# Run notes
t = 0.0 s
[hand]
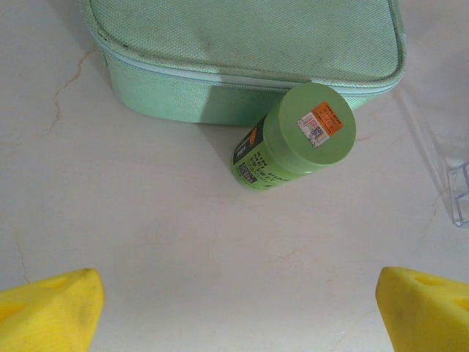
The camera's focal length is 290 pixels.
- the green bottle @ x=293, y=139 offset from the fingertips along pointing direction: 78 millimeters
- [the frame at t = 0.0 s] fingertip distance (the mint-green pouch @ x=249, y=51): 137 millimeters
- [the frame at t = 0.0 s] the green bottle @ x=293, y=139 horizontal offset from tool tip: 29 millimeters right
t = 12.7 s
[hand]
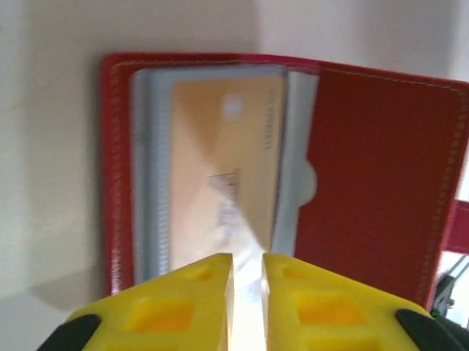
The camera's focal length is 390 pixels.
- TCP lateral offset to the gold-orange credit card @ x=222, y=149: 8 millimeters left
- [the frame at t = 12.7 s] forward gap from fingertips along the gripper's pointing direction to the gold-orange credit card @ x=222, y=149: 50 millimeters
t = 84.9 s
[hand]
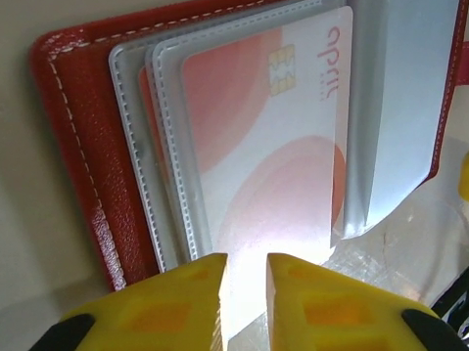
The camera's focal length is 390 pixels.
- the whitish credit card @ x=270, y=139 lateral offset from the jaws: 6 millimeters right
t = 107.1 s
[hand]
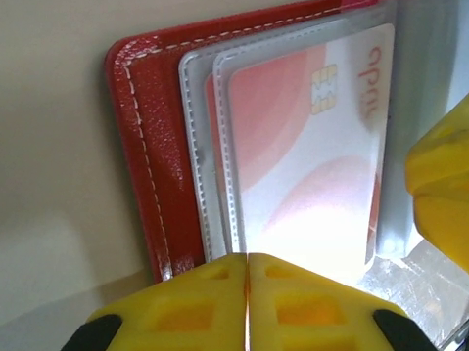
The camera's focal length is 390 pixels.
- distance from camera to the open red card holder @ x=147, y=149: 73 millimeters
